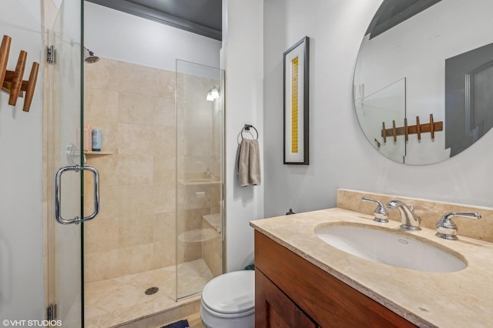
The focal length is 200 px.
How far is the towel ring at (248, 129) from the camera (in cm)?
178.7
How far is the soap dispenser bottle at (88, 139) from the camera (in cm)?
184.5
